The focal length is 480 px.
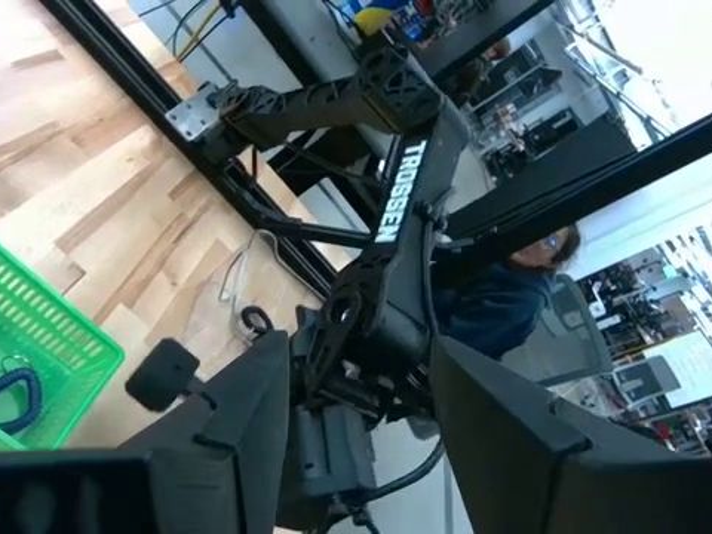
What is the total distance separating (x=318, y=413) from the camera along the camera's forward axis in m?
0.32

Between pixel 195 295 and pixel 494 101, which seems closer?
pixel 195 295

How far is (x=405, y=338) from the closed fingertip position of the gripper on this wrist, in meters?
0.23

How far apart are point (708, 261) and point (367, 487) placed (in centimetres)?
497.3

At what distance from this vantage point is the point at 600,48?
432.8 cm

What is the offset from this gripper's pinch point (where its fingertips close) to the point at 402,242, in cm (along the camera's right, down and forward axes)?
(3.1, -3.8, 24.2)

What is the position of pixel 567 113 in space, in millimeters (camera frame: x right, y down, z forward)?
(1916, -1399, 4511)

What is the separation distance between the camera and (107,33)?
2.150ft

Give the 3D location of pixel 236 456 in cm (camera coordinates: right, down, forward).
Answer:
(-1.5, 2.4, 5.9)

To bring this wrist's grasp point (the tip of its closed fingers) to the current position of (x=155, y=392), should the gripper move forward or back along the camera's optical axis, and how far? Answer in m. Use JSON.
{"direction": "forward", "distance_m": 0.262}

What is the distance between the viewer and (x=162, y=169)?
63.2 cm

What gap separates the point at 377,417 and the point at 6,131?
463mm

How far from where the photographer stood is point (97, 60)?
2.045ft

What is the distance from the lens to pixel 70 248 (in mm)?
464

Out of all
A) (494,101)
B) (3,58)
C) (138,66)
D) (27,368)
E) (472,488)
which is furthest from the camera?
(494,101)

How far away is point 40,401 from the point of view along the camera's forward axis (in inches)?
14.41

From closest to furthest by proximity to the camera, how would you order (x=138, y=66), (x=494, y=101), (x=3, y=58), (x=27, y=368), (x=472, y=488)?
(x=472, y=488)
(x=27, y=368)
(x=3, y=58)
(x=138, y=66)
(x=494, y=101)

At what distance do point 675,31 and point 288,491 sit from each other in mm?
4952

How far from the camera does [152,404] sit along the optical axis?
1.226 feet

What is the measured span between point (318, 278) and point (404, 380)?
47.0 cm

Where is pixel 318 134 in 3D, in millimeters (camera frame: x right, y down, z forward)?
(-88, -301, 1090)

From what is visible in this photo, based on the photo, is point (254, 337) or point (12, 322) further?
point (254, 337)

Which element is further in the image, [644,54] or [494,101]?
[494,101]

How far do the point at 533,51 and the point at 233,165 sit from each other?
460.9cm

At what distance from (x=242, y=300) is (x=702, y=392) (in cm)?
483.4

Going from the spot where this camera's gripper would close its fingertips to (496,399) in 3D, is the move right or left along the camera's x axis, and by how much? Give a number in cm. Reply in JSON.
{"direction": "right", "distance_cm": 2.0}

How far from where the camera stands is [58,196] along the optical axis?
1.575 ft
